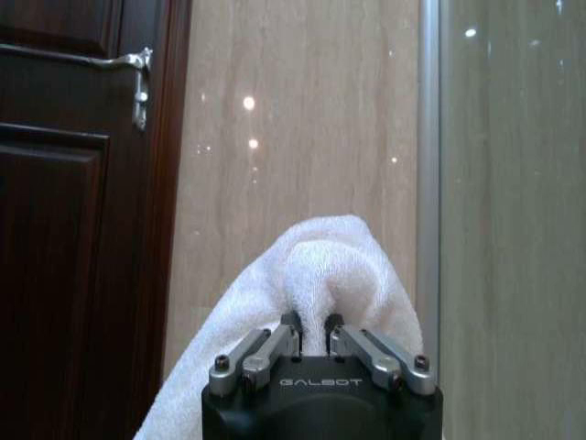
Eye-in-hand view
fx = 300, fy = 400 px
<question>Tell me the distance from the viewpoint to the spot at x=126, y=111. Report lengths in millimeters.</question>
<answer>671 millimeters.</answer>
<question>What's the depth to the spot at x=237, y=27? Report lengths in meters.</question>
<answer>0.621 meters.</answer>
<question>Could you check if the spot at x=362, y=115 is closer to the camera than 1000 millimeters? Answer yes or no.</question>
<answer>Yes.</answer>
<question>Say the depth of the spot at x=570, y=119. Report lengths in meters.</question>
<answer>0.712 meters.</answer>
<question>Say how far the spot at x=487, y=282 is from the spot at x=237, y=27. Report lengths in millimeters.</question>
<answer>670 millimeters.</answer>
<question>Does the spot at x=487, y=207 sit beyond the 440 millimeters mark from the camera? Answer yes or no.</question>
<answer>Yes.</answer>
